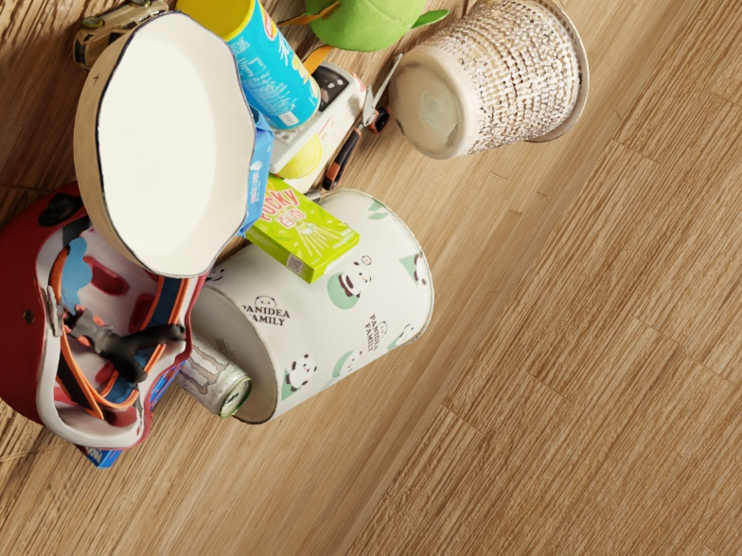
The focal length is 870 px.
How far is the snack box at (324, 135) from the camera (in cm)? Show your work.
Opposite edges: (350, 72), (282, 178)
Actual size: about 15.5 cm
Size in pixels = sqrt((350 - 282)^2 + (178 - 72)^2) = 126 px
Depth = focal length * actual size / size in pixels = 870 * 15.5 / 126 = 107.0 cm
